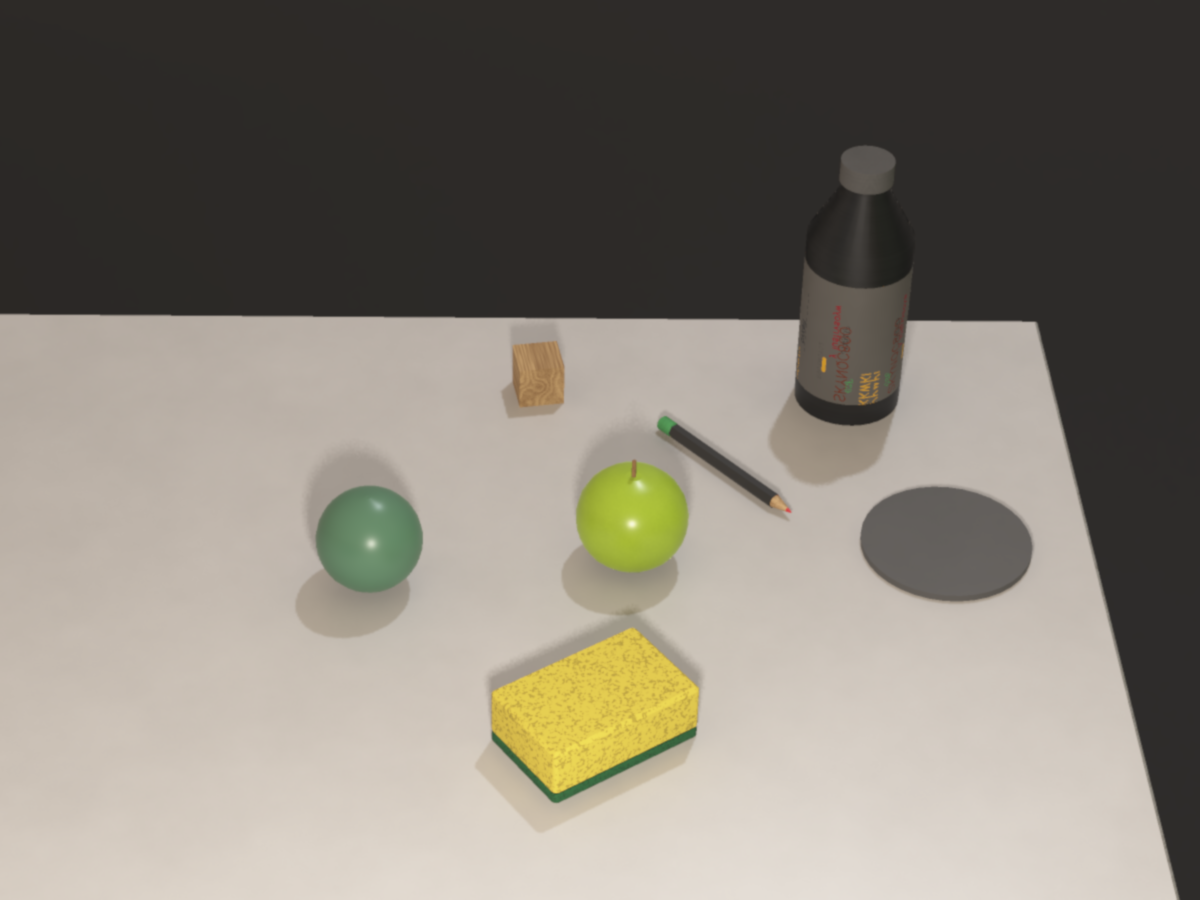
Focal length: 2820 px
**From where this photo was taken, how far away is the bottle at 855,296? Reply in plain English.**
Roughly 5.2 ft from the viewpoint.

**From where this photo was taken, how far away is the spot at pixel 540,722? Reply in plain English.**
Roughly 4.5 ft from the viewpoint.

**From where this photo was taken, how far away is the ball at 369,539? Reply in plain English.**
Roughly 4.8 ft from the viewpoint.

**From where this photo was taken, how far away is the sponge at 594,714? Reply in plain English.**
Roughly 4.5 ft from the viewpoint.

**From where this photo was taken, how far away is the coaster at 946,544? Reply in plain English.**
Roughly 5.0 ft from the viewpoint.

**From where this photo was taken, how far away is the spot at pixel 845,161? Reply in plain English.**
Roughly 5.1 ft from the viewpoint.

**Tell me whether the spot at pixel 516,377 is closer to the camera than the spot at pixel 542,678. True or false?**
False

**Can you tell how far the spot at pixel 46,726 is from the camera? Reply in plain English.**
Around 4.6 ft.

